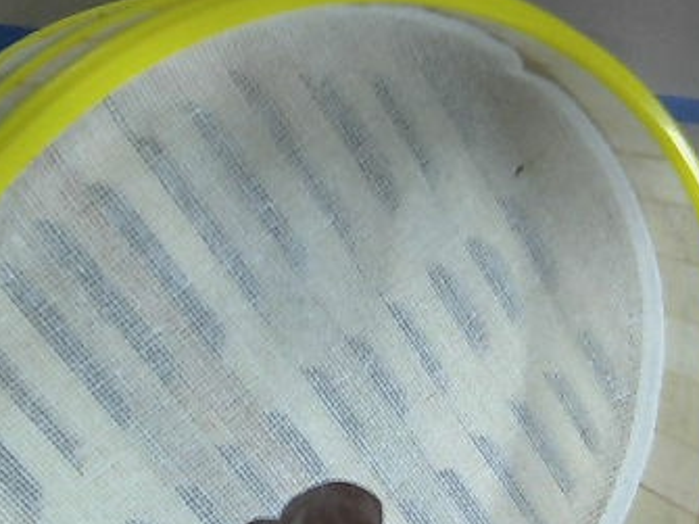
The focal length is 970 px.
What's the depth of the spot at (67, 157) in this frame?
A. 201 mm
B. 387 mm
=> A
Which is nearer to the camera, would you say: the spot at (697, 264) or the spot at (40, 491)?
A. the spot at (40, 491)
B. the spot at (697, 264)
=> A
Which sits closer to the camera, the spot at (44, 274) or the spot at (305, 358), in this frame?
A. the spot at (44, 274)
B. the spot at (305, 358)
=> A
How much distance separates the camera from the spot at (155, 464)?
A. 226 mm
B. 485 mm
C. 1037 mm
D. 2218 mm
=> A
Using depth, how far is the spot at (40, 491) from the spot at (155, 464)?
A. 27 mm
B. 87 mm
C. 49 mm
=> A
